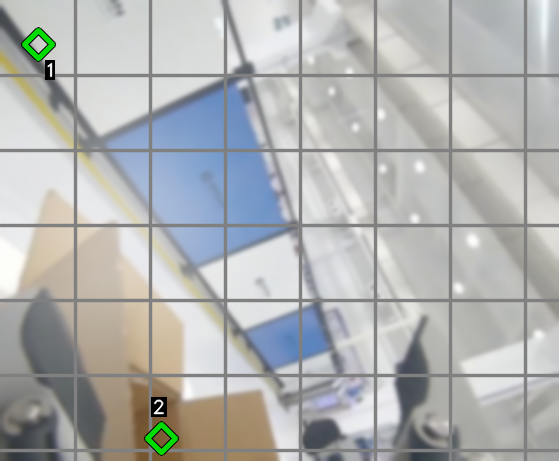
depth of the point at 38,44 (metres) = 2.05
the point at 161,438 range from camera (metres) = 0.47
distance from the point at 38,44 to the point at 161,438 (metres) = 2.29
